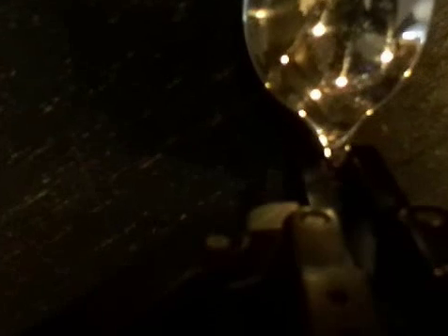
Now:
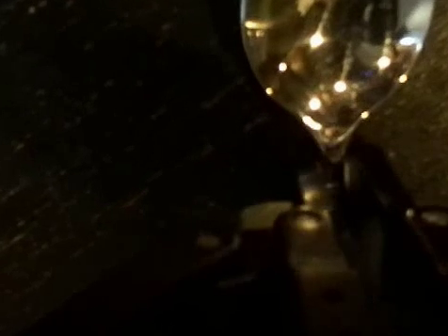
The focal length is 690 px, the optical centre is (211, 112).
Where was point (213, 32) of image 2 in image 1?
[226, 10]
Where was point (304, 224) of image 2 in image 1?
on the gripper
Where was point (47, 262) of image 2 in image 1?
[68, 216]
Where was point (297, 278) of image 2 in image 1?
on the gripper
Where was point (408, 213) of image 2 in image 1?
on the gripper
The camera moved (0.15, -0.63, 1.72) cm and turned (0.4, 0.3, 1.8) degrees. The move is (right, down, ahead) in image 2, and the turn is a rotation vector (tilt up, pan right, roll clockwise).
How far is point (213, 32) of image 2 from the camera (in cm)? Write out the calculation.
Same point in image 1: (226, 10)
Lens distortion: small
Corrected for the turn = (226, 10) rotated by (-0.4, -0.3, -1.8) degrees = (219, 15)
Shift in y = 15 - 32 = -17 px
Pixels from centre = 15 - 112 = -97 px
Depth = (focal length × move down - pixels from centre × move ahead) / shift = (690 × (-0.63) - (-97) × 1.72) / (-17) = (-434.7 - (-166.84)) / (-17) = -267.86 / (-17) = 15.8 cm
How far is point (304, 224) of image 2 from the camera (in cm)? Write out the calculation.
Same point in image 1: it moves with the camera, so can't triangulate
Depth ≈ 12.7 cm
